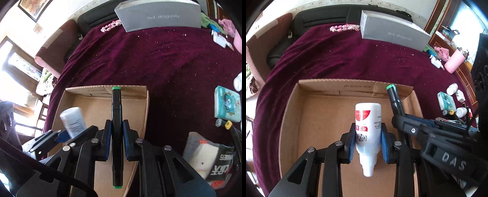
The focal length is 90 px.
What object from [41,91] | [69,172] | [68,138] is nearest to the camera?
[69,172]

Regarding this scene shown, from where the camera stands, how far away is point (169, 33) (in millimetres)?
180

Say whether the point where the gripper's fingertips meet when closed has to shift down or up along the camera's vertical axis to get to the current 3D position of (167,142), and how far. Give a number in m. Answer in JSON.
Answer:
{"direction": "down", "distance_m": 0.026}

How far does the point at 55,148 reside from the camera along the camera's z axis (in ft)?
0.571

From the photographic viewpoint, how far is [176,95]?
0.130 m

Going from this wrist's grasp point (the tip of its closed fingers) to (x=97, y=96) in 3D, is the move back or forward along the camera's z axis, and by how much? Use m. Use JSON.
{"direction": "forward", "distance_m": 0.066}

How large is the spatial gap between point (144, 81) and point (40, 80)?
2441 millimetres

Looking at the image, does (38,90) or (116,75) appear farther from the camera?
(38,90)

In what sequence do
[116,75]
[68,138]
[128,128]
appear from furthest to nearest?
[116,75] > [68,138] > [128,128]

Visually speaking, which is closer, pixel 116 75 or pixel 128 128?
pixel 128 128

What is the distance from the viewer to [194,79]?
12.1 centimetres

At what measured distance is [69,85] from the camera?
0.270 metres

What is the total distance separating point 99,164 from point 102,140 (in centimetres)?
9.9

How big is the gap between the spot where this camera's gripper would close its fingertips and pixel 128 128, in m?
0.033

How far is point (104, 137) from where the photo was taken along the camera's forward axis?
0.084 meters

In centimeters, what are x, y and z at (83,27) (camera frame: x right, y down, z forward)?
(-48.3, -107.5, 101.7)

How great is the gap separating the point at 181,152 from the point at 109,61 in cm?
24.9

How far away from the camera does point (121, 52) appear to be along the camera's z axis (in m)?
0.220

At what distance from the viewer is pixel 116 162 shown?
0.090 m

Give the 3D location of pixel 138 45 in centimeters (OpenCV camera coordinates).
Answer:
(5.8, -14.1, 20.8)

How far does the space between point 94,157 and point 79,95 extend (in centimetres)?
18.2

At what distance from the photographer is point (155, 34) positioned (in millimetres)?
199

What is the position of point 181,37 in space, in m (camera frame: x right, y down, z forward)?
(0.175, -0.165, 0.160)

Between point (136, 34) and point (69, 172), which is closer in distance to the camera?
point (69, 172)

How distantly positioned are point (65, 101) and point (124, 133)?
7.24 inches

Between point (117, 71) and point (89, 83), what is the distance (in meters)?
0.080

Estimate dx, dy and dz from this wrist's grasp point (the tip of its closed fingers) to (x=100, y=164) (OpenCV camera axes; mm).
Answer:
(-29, 80, 6)
